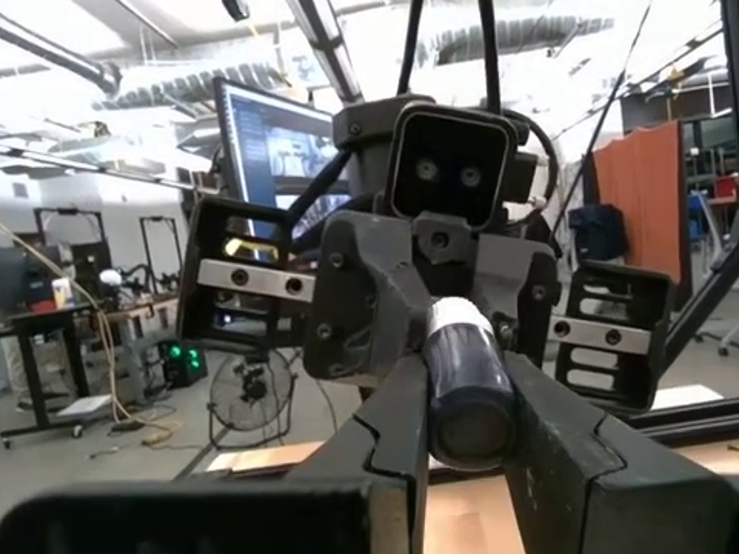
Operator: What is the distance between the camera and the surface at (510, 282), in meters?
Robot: around 0.177 m
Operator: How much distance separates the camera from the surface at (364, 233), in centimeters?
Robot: around 17.8 cm
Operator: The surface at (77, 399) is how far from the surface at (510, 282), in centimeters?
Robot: around 500.4 cm
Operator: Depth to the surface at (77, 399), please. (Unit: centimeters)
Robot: around 438.4 cm
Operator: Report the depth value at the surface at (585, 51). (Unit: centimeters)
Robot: around 454.0 cm
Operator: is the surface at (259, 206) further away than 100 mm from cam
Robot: yes
